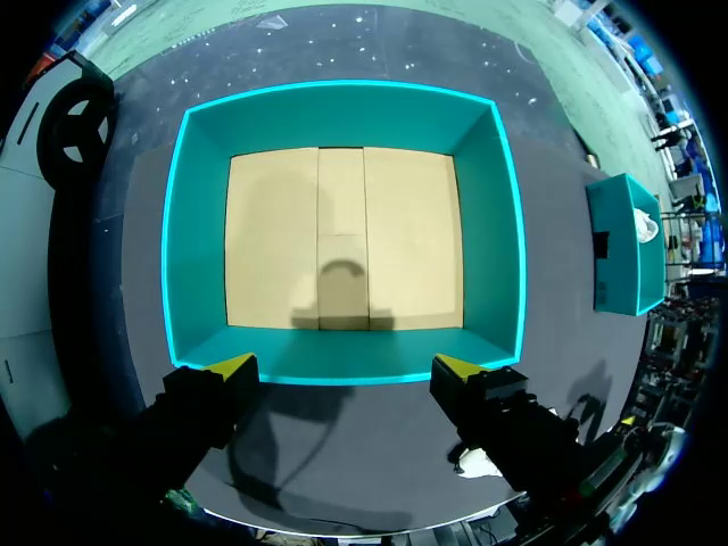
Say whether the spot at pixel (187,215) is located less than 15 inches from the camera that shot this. Yes.
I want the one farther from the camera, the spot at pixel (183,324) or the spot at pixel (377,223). It's the spot at pixel (377,223).
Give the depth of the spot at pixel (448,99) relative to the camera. The spot at pixel (448,99) sits about 8 inches away.
